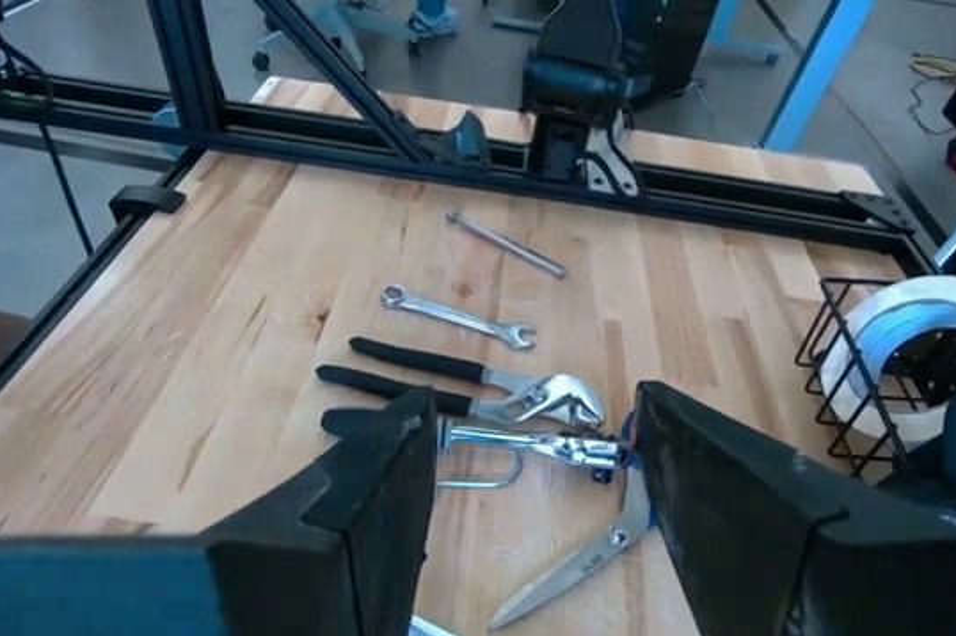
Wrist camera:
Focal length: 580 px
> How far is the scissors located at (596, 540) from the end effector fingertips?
267mm from the fingertips.
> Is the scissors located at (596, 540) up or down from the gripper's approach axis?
Move the gripper down.
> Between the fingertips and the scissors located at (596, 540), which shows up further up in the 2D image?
In the 2D image, the fingertips appear further up.
